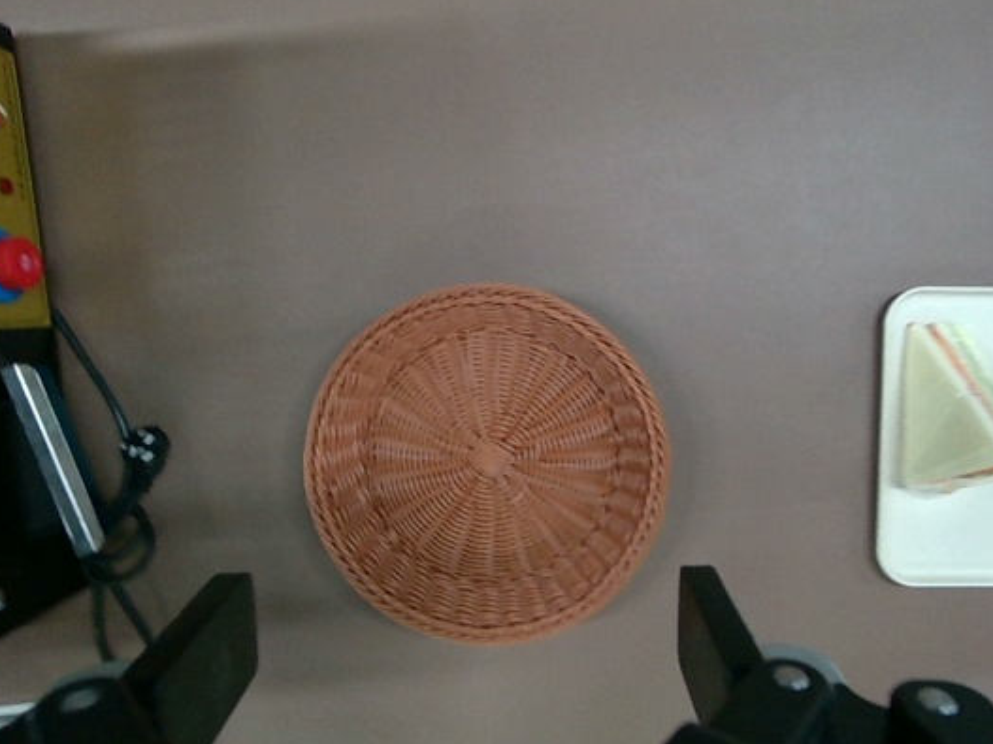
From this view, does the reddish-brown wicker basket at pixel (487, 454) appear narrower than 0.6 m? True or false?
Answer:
True
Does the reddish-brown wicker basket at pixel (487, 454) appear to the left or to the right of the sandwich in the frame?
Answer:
Left
